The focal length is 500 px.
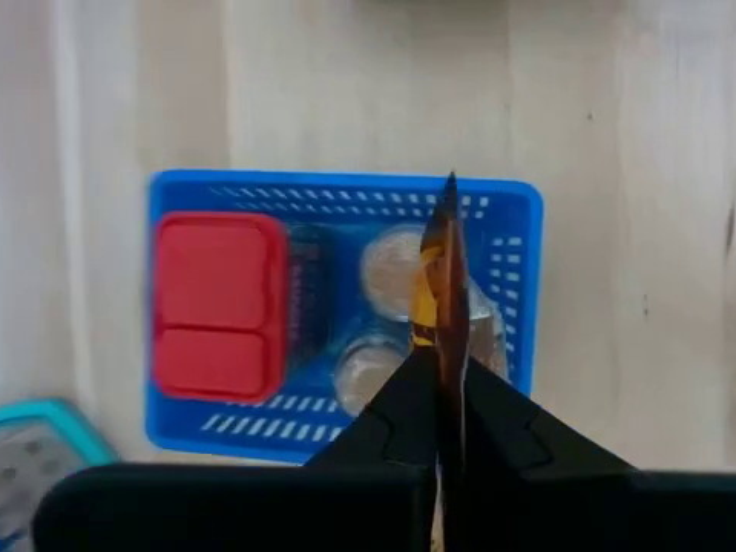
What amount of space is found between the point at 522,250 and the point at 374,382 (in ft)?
0.243

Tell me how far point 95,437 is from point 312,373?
0.412 ft

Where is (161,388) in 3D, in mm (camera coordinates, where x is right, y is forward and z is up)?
(-71, 174, -39)

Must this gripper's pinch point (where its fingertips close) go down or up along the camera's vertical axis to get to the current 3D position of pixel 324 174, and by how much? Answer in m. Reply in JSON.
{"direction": "up", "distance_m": 0.059}

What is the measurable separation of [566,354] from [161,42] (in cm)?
25.5

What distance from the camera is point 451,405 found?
0.083 m

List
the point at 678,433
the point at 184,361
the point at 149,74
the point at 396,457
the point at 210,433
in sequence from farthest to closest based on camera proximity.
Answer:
the point at 149,74 → the point at 678,433 → the point at 210,433 → the point at 184,361 → the point at 396,457

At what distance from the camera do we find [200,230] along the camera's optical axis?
16.9cm

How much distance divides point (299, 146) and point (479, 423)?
0.204m

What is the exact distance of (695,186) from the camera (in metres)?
0.220

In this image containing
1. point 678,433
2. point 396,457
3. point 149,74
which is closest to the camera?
point 396,457

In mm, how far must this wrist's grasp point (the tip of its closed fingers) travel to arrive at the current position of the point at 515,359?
88

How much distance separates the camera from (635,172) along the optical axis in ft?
0.734

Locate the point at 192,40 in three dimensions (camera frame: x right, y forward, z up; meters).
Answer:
(-0.088, 0.254, 0.119)

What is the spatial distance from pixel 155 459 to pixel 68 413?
0.052m

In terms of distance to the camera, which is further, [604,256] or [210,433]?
[604,256]

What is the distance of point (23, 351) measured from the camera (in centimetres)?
27.8

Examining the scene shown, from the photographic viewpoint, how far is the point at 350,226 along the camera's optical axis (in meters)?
0.242

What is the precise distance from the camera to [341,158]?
24.5 cm

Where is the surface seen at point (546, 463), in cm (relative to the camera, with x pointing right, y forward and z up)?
(2.1, 5.7, -2.2)

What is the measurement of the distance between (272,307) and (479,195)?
0.085m

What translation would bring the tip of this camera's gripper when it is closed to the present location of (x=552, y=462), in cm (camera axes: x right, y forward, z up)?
(0.7, -5.1, -0.2)

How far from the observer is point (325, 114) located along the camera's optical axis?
24.5cm

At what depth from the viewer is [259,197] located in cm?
20.7

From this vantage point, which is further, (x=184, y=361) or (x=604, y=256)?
(x=604, y=256)

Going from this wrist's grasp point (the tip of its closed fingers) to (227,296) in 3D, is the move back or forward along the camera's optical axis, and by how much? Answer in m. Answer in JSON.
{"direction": "forward", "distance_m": 0.060}

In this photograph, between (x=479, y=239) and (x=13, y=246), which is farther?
(x=13, y=246)
